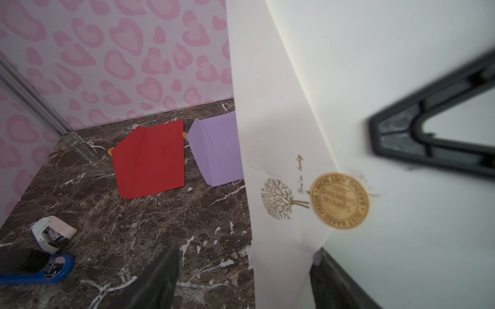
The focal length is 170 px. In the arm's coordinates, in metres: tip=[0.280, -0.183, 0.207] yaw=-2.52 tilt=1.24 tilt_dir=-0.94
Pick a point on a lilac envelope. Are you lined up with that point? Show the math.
Lilac envelope: at (212, 135)
Spot straight below the gripper: (245, 300)
Gap right in the image ≈ -0.080 m
Gap up in the image ≈ 0.313 m
Image right, in the arm's axes = (cos(yaw), sin(yaw)) = (cos(-2.52), sin(-2.52)) = (-0.813, -0.582)
Image up, in the arm's axes = (-sin(yaw), cos(yaw)) = (0.582, -0.813)
Move = gap right * image right + gap up * image up = -0.080 * (-0.813, -0.582) + 0.313 * (0.582, -0.813) = (0.247, -0.208) m
Target = tip + move = (0.280, -0.183) + (0.247, -0.208) = (0.527, -0.391) m
Length of the move = sqrt(0.247^2 + (-0.208)^2) = 0.323 m
Lined up (within 0.02 m)? 0.323 >= 0.02, so no
